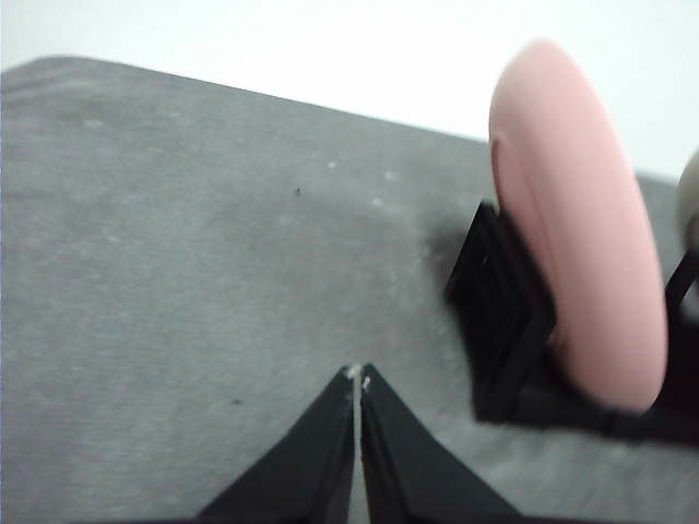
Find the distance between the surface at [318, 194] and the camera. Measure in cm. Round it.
47 cm
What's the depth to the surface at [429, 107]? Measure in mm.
690 mm
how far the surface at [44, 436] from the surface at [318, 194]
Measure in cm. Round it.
30 cm
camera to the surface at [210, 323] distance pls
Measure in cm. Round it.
30 cm
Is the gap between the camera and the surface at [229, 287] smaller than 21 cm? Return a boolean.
false
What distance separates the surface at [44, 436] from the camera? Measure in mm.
217 mm
